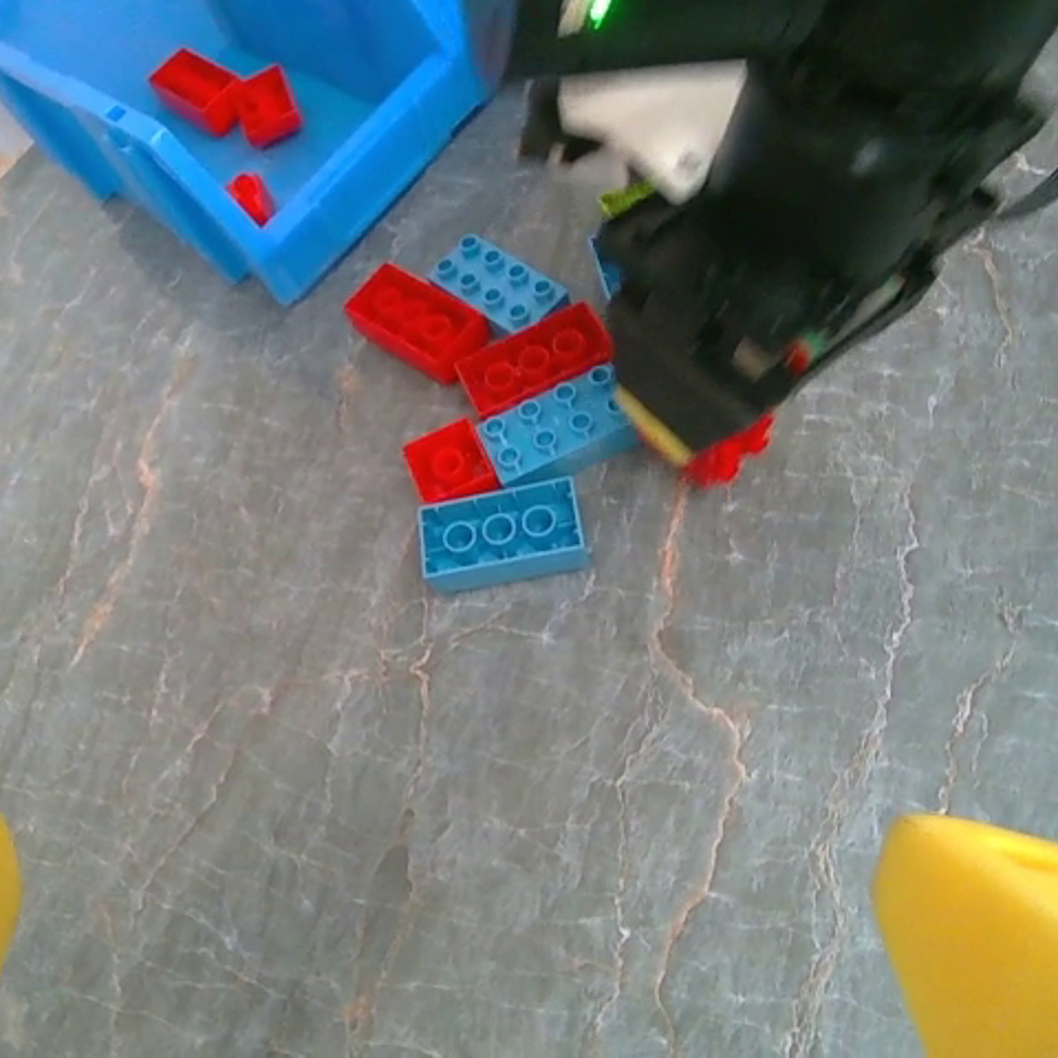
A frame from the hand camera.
Input: If someone slid the red lego at (411, 318) over to the slanted blue brick at (514, 534), would it travel up or down in the frame?
Output: Down
Input: Is the slanted blue brick at (514, 534) more than 20 mm wide from edge to edge?
Output: Yes
Input: how far and which way, in camera directions (left/right, up/down, forward/back), is the red lego at (411, 318) from the light blue brick at (567, 428)?
Output: 65 mm left / 58 mm up / 53 mm forward
